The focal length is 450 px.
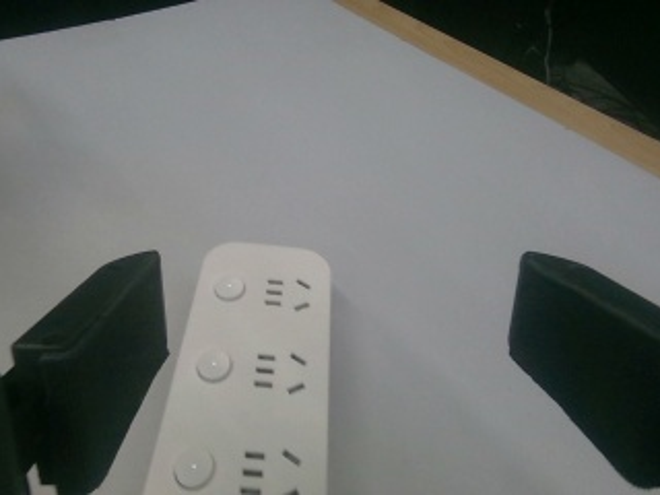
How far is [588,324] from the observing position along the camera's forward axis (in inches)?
3.12

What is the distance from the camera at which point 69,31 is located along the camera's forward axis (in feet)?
1.412

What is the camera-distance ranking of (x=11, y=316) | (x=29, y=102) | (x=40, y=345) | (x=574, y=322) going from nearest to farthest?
(x=40, y=345), (x=574, y=322), (x=11, y=316), (x=29, y=102)

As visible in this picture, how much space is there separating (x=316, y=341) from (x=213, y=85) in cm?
28.9

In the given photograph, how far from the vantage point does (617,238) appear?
34.1 centimetres

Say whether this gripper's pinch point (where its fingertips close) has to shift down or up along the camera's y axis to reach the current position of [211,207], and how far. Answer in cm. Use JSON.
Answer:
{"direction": "up", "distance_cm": 3.4}

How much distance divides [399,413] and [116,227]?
7.94 inches

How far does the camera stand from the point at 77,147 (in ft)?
1.047

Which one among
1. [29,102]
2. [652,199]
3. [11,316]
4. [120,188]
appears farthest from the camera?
[652,199]

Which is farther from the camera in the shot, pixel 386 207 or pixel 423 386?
pixel 386 207

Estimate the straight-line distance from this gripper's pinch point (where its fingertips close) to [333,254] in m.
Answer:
0.177

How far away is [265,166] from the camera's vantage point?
0.336 meters

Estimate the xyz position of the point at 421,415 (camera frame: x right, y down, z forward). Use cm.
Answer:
(4.5, 8.4, 22.9)

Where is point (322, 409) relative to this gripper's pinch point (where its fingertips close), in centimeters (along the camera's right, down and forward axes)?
(-0.2, 6.2, 7.6)

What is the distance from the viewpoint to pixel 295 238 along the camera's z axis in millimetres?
293

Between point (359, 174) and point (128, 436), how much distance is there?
236 millimetres

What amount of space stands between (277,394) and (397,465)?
0.226 feet

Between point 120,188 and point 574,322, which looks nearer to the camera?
point 574,322

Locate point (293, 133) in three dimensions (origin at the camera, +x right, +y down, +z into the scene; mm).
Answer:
(-31, -94, 369)

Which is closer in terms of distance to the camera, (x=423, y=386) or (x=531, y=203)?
(x=423, y=386)

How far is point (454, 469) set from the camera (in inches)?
8.44

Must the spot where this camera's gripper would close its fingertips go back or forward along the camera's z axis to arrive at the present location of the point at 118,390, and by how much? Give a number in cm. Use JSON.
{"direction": "back", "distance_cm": 4.0}

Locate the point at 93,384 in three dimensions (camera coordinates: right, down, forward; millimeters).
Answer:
(-36, 21, 64)

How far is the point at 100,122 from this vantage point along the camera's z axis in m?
0.342

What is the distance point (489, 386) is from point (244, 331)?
13.5 centimetres

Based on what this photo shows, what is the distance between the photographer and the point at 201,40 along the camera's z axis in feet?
1.489
